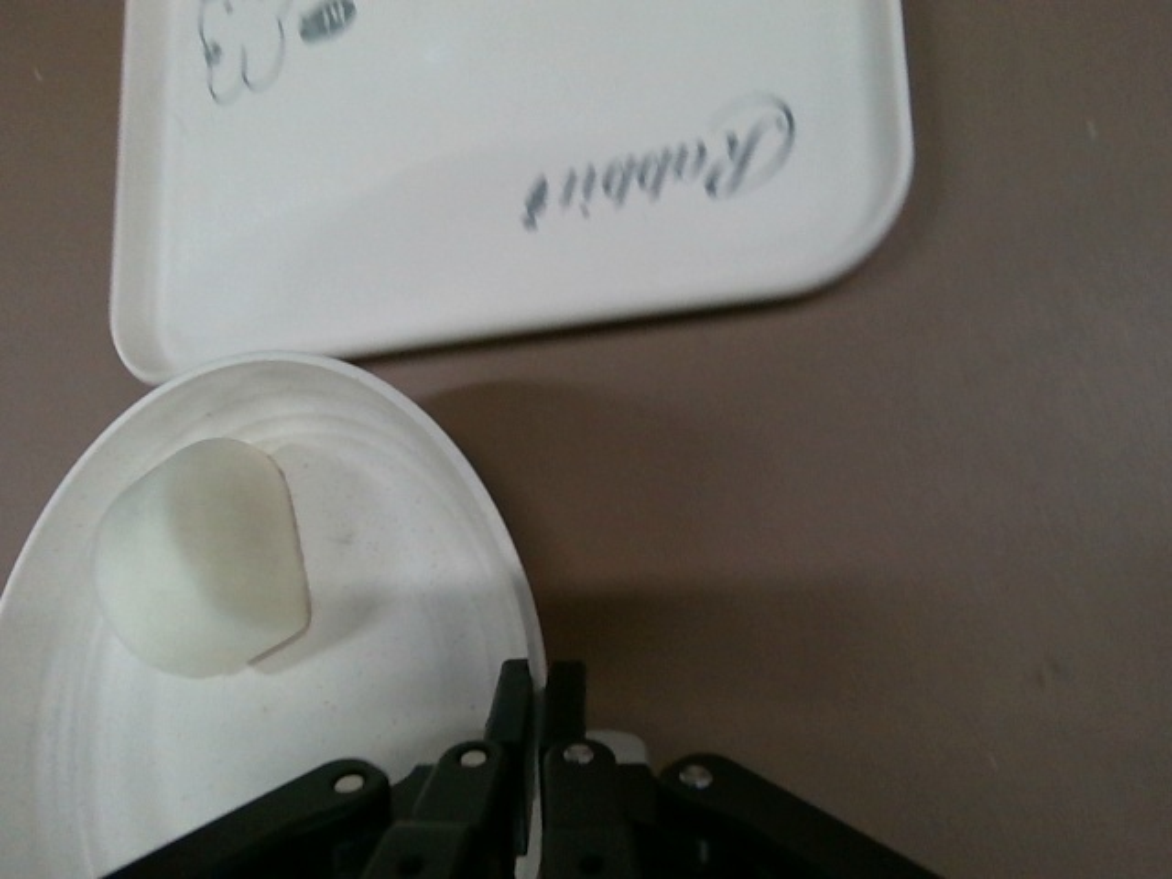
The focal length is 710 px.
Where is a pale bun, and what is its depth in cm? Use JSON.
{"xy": [204, 559], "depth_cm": 18.4}
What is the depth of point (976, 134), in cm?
18.4
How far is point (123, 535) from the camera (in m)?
0.18
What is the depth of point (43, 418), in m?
0.33
